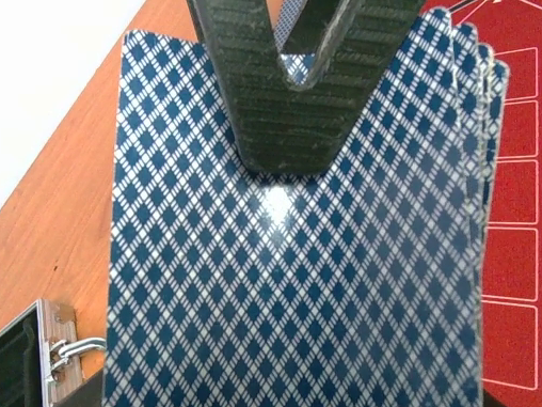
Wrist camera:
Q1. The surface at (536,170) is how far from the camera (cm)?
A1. 20.8 centimetres.

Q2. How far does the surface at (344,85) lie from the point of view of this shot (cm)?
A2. 6.7 centimetres.

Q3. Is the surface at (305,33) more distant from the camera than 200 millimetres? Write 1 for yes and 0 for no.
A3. 0

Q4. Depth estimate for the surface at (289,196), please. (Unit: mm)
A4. 67 millimetres.

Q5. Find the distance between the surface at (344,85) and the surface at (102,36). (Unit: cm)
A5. 56.6 centimetres.

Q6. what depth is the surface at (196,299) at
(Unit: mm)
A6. 63 millimetres.

